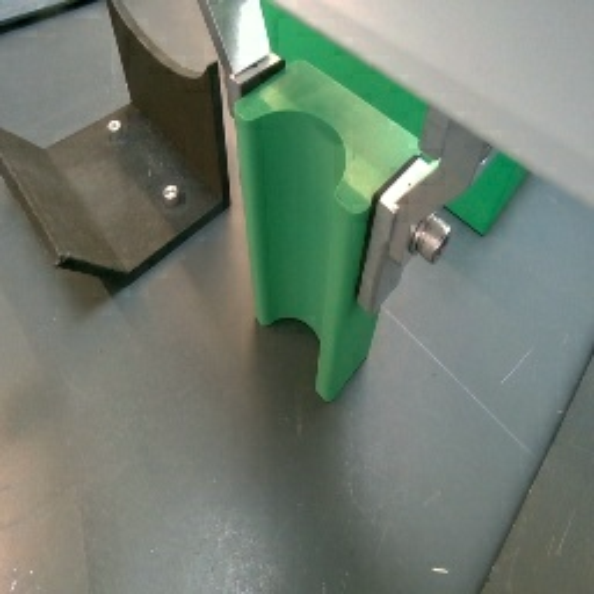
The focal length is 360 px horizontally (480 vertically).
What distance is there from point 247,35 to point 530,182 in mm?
243

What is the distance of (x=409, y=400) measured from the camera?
0.188 metres

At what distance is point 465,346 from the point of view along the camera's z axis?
0.205 metres

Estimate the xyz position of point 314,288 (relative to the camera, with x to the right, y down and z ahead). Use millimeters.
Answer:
(12, -4, 184)

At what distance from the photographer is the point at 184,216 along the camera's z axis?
233 mm

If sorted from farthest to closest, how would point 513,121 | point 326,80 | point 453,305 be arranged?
point 453,305, point 326,80, point 513,121

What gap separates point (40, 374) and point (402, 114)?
25.0cm

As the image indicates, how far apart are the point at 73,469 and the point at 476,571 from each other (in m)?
0.182

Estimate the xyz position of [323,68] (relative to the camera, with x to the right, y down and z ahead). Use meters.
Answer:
(0.026, -0.136, 0.283)

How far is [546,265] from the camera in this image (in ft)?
0.773

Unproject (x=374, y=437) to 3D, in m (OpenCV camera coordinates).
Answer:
(0.042, 0.051, 0.178)

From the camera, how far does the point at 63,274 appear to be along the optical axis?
21.7 cm

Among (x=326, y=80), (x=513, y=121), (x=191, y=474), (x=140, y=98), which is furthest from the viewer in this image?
(x=140, y=98)

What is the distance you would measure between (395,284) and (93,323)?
164mm

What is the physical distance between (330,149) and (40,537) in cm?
16.9

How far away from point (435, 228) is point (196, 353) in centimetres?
13.5

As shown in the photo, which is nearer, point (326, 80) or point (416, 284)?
point (326, 80)

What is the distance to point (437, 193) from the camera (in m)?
0.098

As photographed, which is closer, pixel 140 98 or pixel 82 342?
pixel 82 342

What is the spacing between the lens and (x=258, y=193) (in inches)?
6.05

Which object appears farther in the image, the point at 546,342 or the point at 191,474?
the point at 546,342

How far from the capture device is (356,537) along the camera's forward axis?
15.7cm

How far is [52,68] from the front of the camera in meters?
0.322
